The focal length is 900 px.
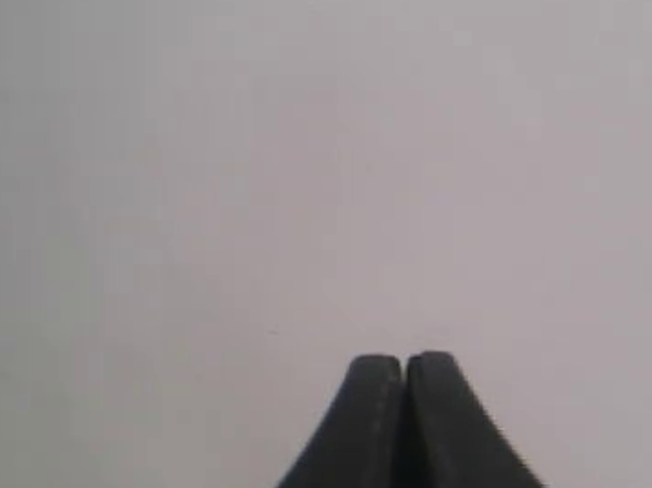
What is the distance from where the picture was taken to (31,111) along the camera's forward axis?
2.283ft

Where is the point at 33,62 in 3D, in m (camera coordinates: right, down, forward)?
(-0.217, -0.136, 0.681)

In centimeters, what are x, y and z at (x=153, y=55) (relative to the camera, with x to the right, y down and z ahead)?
(-12.5, -13.8, 65.8)

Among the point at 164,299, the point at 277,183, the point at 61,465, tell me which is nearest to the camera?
the point at 277,183

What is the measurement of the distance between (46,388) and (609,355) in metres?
0.46

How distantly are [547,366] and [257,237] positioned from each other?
239mm

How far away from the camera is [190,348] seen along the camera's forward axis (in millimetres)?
734

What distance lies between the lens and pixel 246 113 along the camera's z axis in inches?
25.86

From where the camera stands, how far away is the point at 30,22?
671mm

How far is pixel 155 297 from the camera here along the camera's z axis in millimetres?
726

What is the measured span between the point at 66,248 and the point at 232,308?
0.14 meters

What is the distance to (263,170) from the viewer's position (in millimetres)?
669

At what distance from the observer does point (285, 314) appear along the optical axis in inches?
27.77

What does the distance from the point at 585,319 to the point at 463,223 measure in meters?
0.12

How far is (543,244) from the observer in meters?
0.64

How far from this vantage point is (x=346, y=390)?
0.347 ft

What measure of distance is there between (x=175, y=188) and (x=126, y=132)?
56 millimetres

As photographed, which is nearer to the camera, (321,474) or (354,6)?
(321,474)

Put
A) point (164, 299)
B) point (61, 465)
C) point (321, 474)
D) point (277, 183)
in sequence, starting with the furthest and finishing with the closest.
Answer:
point (61, 465) → point (164, 299) → point (277, 183) → point (321, 474)

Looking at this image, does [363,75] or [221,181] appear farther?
[221,181]

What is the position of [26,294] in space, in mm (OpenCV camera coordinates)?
(-240, 39, 752)

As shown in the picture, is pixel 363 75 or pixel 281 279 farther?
pixel 281 279

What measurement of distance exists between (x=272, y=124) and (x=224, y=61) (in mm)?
57
